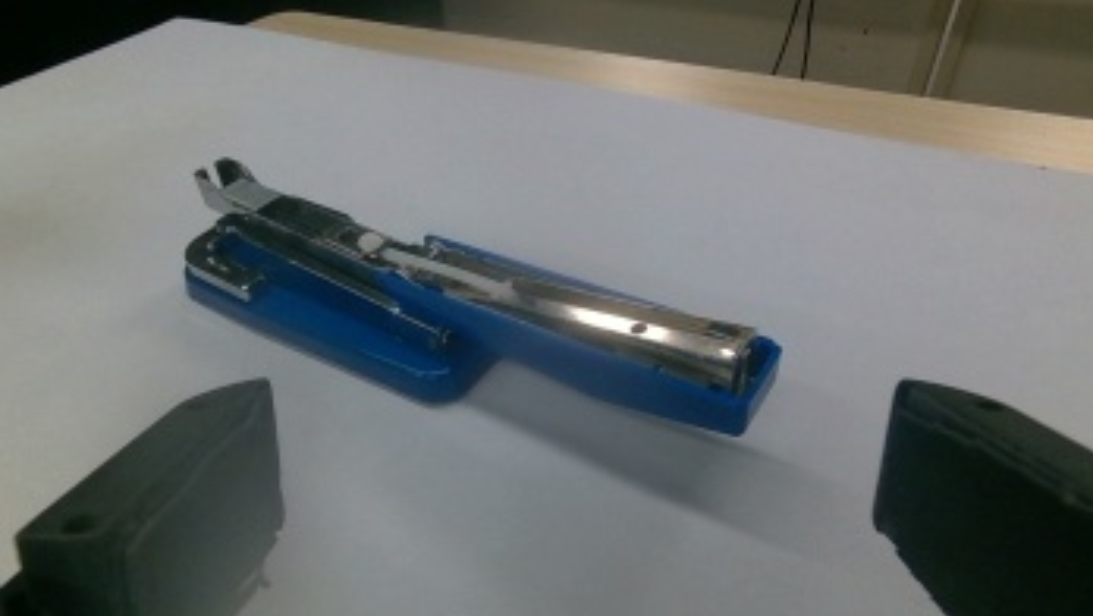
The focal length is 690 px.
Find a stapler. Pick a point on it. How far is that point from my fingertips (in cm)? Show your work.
Where the fingertips would meet: at (568, 403), depth ≈ 11.2 cm
Stapler: at (478, 312), depth ≈ 18.8 cm
Forward = object depth - fingertip depth = 18.8 - 11.2 = 7.6 cm
Right of the fingertips ≈ -1.8 cm
Down from the fingertips ≈ -2.0 cm
Total distance = sqrt(forward^2 + right^2 + down^2) = sqrt(7.6^2 + (-1.8)^2 + (-2.0)^2) = 8.1 cm
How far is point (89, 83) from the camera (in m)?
0.455
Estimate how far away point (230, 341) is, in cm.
23.9
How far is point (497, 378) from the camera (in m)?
0.212
